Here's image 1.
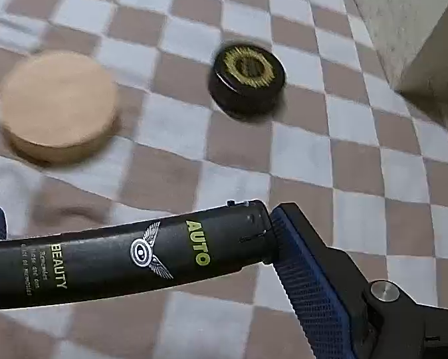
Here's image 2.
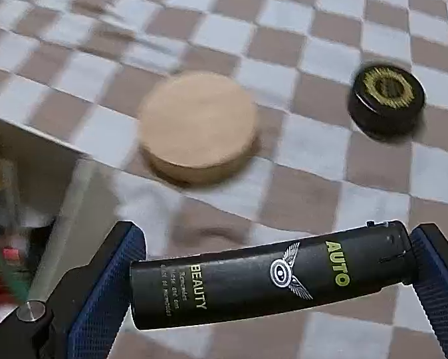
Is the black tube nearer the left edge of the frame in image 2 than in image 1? no
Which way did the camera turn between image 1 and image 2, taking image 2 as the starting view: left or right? right
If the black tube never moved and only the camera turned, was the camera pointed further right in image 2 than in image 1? no
